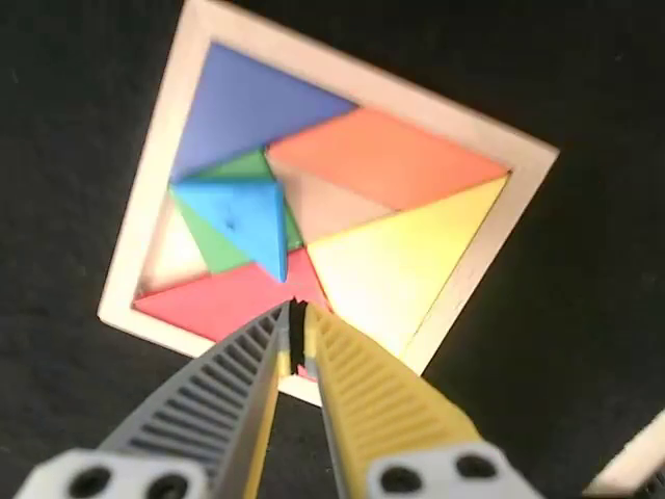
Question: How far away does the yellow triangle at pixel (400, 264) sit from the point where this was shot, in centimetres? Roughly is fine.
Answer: Approx. 16 centimetres

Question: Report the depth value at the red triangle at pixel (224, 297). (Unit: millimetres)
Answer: Approx. 172 millimetres

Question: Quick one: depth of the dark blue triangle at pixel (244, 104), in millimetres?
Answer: Approx. 157 millimetres

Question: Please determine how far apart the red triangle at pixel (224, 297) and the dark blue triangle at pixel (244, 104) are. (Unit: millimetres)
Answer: Approx. 68 millimetres

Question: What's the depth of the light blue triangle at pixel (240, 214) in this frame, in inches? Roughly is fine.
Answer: Approx. 6 inches

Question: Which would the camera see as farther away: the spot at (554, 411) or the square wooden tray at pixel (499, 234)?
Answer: The spot at (554, 411)

